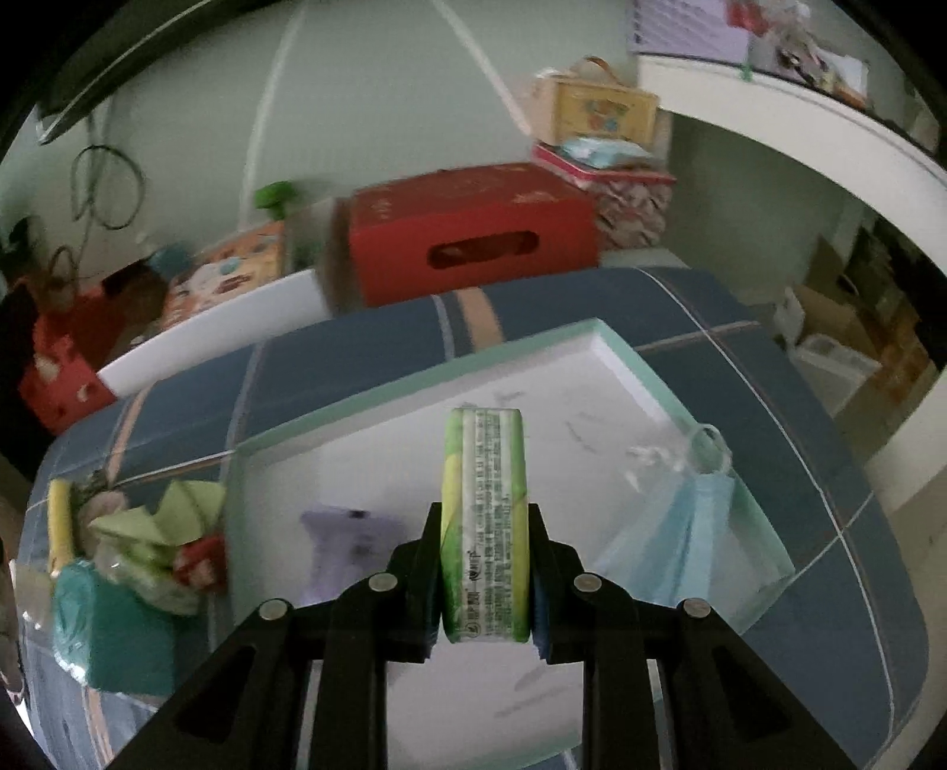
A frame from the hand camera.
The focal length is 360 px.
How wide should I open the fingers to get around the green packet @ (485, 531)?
~2.2cm
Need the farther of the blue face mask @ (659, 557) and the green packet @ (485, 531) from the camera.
the blue face mask
